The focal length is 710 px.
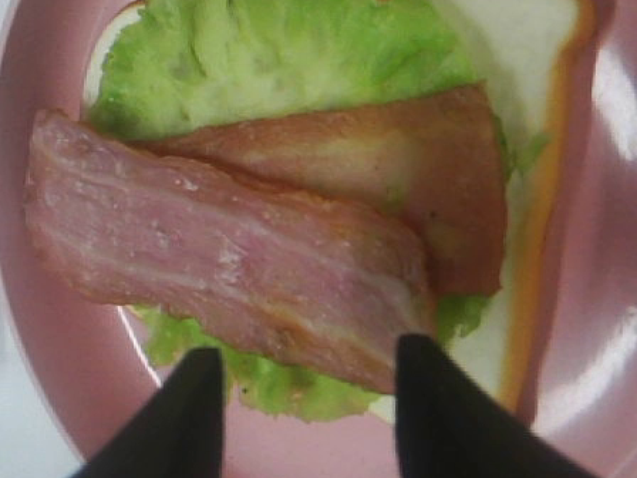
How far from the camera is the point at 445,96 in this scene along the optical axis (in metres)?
0.143

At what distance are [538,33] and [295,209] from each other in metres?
0.064

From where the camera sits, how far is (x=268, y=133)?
167mm

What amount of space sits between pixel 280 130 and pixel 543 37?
0.197 feet

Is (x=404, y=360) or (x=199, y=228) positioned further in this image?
(x=199, y=228)

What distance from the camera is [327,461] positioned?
0.205 m

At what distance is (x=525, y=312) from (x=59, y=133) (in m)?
0.132

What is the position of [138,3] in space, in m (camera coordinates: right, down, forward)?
(-0.048, -0.062, 0.186)

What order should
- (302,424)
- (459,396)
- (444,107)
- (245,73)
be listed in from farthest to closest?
(302,424) > (245,73) > (444,107) > (459,396)

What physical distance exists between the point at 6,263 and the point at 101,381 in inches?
1.83

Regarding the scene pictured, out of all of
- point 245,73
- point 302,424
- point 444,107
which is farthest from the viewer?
point 302,424

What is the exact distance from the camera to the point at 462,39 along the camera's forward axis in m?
0.146

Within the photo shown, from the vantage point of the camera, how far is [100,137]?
190 millimetres

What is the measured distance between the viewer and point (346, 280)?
0.157 meters

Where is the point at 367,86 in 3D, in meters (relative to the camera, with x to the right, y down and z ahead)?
(0.011, -0.033, 0.155)

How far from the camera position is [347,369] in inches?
6.42

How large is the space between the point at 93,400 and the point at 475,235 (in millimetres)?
136

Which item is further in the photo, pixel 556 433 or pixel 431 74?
pixel 556 433

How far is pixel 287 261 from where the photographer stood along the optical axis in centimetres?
16.5

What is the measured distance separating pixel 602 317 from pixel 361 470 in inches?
3.08

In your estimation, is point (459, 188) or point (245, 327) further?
point (245, 327)

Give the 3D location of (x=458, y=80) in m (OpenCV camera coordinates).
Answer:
(0.028, -0.032, 0.143)

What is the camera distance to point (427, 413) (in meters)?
0.097
